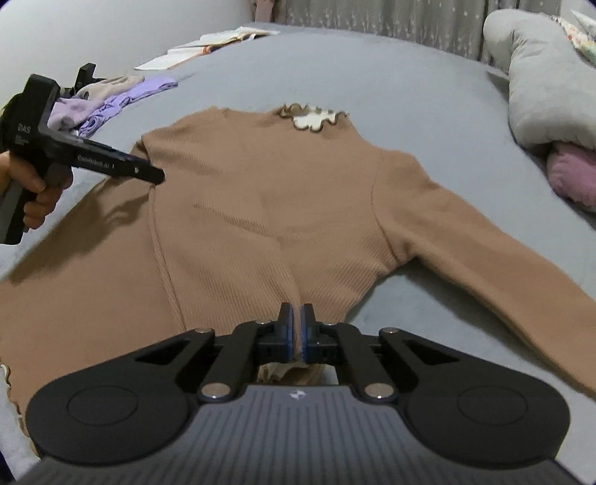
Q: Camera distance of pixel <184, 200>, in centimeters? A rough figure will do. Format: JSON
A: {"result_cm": 27}
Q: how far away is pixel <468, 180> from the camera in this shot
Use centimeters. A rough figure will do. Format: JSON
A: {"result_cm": 30}
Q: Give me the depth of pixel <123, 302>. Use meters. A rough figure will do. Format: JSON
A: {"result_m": 0.21}
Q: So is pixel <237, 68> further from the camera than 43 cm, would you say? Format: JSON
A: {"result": true}
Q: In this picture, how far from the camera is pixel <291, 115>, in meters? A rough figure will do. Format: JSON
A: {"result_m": 0.40}
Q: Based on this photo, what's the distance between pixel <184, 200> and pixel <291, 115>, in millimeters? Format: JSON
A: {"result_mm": 223}
